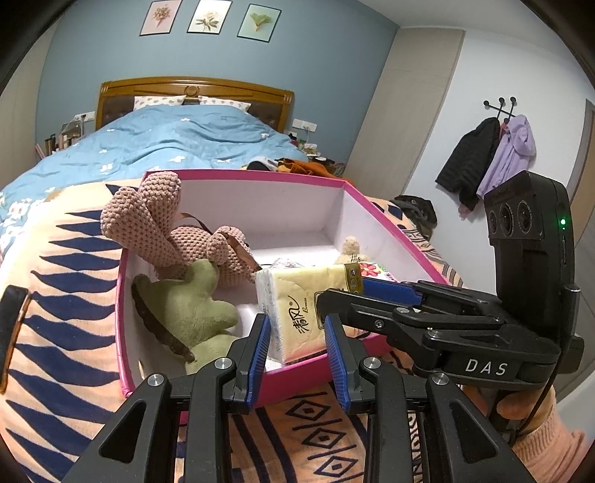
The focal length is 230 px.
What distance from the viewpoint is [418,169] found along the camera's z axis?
5.150ft

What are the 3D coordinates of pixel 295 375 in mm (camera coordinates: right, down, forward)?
(-2, 65, 120)

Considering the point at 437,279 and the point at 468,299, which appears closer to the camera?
the point at 468,299

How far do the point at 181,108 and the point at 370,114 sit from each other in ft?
5.895

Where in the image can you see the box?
[298, 379]

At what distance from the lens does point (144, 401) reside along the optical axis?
5.2 cm

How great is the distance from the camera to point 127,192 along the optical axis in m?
0.102

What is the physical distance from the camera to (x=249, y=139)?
1.326 meters

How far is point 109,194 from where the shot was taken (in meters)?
0.314

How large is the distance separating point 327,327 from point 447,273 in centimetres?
47.9

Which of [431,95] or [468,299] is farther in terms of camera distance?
[431,95]

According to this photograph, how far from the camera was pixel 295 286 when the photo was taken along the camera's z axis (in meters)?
0.125

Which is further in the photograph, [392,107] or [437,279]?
[392,107]

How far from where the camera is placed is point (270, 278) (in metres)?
0.119

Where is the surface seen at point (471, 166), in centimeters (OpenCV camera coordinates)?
(107.2, -59.9, 103.6)

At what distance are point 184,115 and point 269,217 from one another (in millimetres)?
1474

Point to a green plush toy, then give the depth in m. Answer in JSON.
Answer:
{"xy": [189, 300], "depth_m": 0.149}

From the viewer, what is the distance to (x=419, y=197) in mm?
1453

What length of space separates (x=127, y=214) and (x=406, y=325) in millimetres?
158
